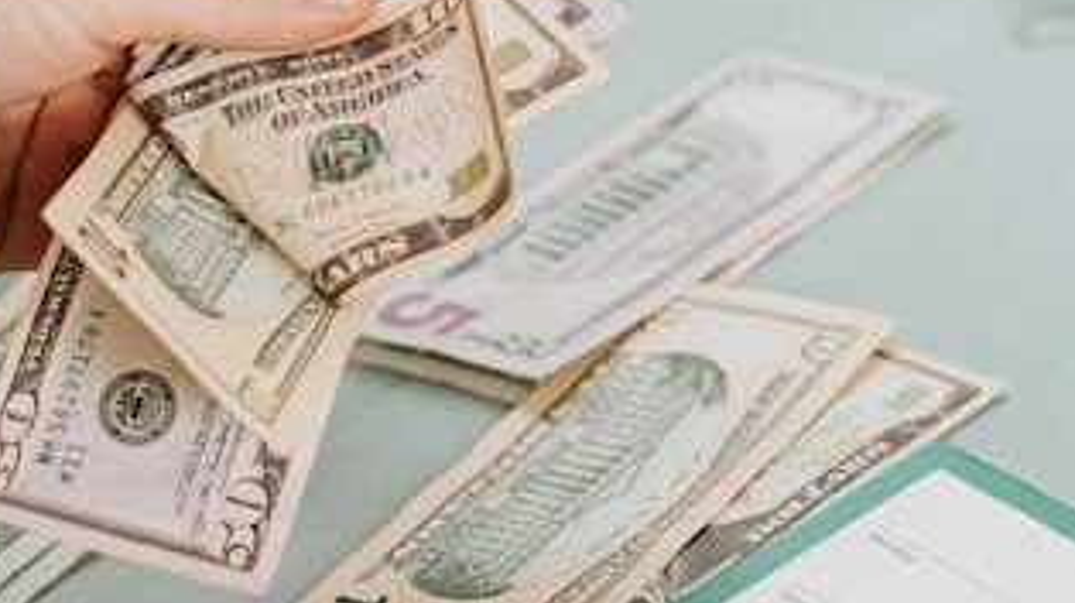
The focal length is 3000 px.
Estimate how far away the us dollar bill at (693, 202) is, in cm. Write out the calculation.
Endpoints: (417, 375), (874, 76)
True span ≈ 22.6 cm
Span in pixels = sqrt((874 - 417)^2 + (375 - 76)^2) = 546 px
Distance from the camera = focal length * true span / span in pixels = 3000 * 22.6 / 546 = 124.2 cm
